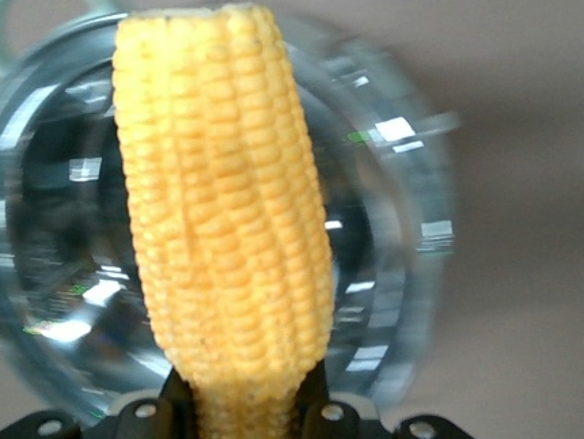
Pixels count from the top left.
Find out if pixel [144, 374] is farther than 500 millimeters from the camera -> no
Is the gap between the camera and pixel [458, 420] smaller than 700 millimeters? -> yes
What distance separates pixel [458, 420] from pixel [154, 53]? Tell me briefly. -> Close to 377 millimeters.
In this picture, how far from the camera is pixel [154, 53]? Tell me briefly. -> Roughly 104 millimeters.
